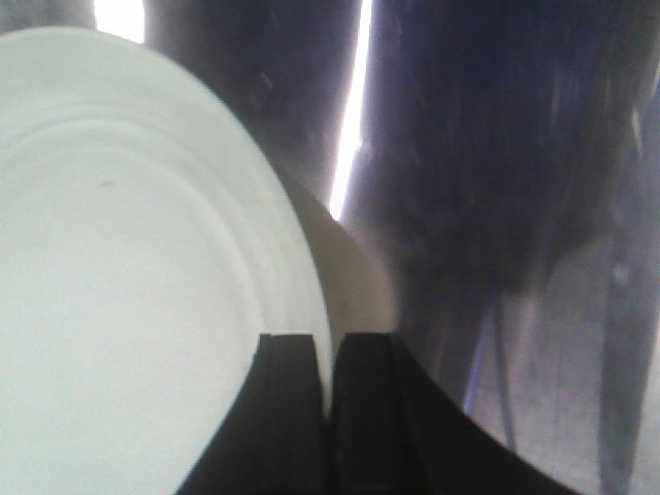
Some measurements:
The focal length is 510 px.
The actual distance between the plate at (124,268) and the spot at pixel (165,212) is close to 2.3 cm.
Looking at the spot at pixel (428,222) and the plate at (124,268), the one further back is the spot at pixel (428,222).
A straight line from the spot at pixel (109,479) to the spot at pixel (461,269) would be 14.0 cm long.
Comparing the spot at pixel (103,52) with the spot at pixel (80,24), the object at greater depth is the spot at pixel (80,24).
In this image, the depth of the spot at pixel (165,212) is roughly 15.0 cm.
